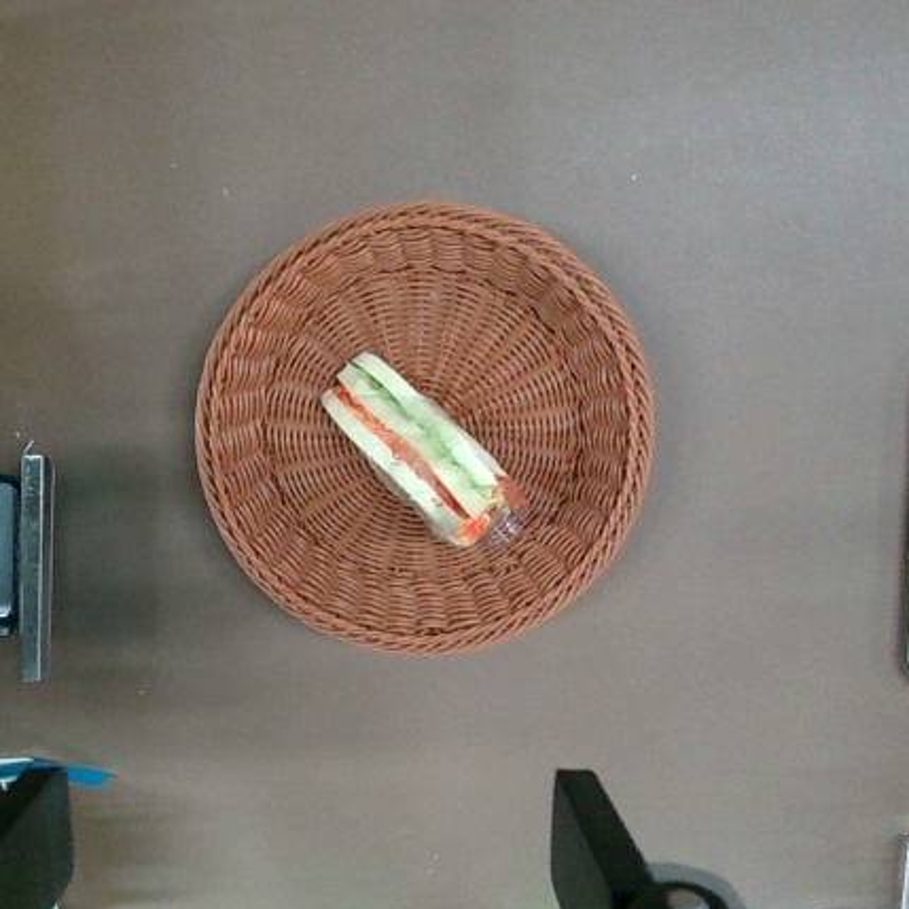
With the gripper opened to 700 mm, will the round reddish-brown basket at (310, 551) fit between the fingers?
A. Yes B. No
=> A
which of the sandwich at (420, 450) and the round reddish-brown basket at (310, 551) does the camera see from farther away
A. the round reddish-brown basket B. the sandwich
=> A
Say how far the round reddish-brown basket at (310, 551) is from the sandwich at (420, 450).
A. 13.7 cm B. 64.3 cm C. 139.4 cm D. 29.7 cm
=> A
